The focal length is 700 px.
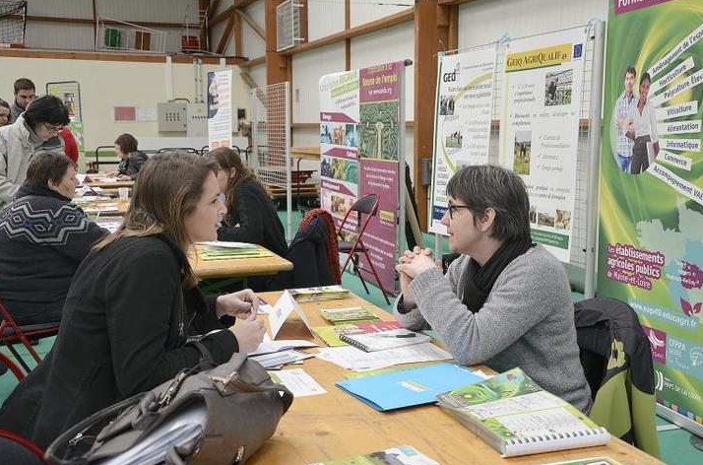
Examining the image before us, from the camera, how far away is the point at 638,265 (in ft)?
10.3

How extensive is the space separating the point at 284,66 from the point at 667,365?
33.8ft

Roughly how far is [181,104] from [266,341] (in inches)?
463

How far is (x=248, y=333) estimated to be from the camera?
1.80 m

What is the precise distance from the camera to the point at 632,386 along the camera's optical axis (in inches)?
66.8

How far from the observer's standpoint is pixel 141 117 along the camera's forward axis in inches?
544

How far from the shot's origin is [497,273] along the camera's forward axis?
6.37 ft

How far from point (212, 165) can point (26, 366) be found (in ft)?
7.80

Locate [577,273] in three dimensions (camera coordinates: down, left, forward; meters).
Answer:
(0.33, -1.83, 5.71)

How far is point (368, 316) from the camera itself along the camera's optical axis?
2.39 meters

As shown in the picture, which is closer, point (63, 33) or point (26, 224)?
point (26, 224)

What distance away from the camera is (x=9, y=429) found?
1.70 meters

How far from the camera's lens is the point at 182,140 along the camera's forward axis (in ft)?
40.7

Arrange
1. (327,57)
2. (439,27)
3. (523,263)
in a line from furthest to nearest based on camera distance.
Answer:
(327,57), (439,27), (523,263)

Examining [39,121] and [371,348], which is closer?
[371,348]

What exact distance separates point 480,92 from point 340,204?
2.30 meters

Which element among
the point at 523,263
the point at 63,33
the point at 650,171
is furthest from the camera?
the point at 63,33

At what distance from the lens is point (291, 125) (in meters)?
12.5

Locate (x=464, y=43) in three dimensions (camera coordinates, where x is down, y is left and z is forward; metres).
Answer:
(-1.96, -1.17, 7.32)

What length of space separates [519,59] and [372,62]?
5580mm

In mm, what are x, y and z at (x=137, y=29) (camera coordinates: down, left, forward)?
(-4410, 4644, 15303)

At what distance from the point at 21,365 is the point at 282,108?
6313 millimetres

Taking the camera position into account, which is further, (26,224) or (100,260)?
(26,224)
